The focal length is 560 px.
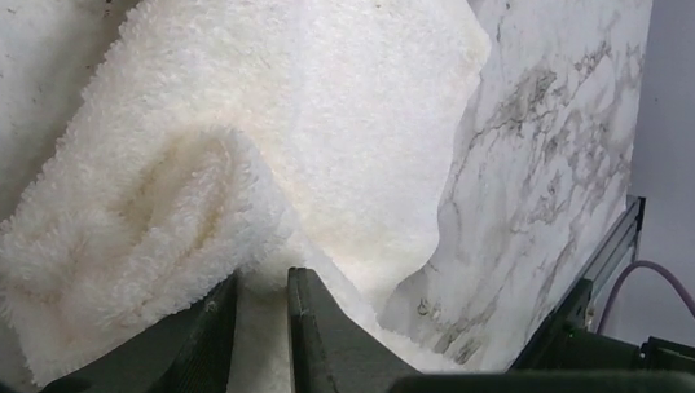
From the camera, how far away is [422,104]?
20.5 centimetres

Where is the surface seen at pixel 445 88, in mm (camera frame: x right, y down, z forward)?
(36, -40, 213)

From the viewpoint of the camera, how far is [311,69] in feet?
0.530

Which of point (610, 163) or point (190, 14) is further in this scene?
point (610, 163)

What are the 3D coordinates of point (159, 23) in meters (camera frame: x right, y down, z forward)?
(-0.042, -0.039, 0.122)

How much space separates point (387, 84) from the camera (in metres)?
0.190

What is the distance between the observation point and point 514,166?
363 millimetres

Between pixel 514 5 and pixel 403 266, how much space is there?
180mm

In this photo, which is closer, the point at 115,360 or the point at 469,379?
the point at 469,379

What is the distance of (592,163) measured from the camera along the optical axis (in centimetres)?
52.4

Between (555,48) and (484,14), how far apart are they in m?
0.121

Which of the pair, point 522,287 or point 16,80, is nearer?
point 16,80

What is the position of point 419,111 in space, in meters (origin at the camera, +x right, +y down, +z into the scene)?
(0.025, -0.030, 0.204)

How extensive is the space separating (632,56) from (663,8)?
101mm

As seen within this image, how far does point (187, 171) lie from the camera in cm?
12.7

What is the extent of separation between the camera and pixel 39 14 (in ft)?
0.366

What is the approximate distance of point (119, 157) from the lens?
0.391 feet

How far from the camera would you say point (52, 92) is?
4.59 inches

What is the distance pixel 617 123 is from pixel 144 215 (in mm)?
562

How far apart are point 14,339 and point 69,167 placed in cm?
4.2

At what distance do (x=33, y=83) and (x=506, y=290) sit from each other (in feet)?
1.126

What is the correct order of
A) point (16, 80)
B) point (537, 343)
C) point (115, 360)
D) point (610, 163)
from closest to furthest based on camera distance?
1. point (115, 360)
2. point (16, 80)
3. point (537, 343)
4. point (610, 163)

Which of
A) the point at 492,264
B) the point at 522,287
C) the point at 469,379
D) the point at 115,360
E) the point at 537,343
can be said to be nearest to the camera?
the point at 469,379
